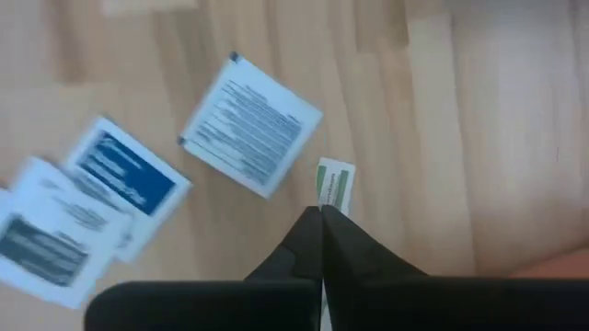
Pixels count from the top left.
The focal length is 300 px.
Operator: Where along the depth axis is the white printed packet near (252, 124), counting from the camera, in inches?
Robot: 5.5 in.
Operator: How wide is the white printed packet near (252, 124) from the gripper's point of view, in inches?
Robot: 2.0 in.
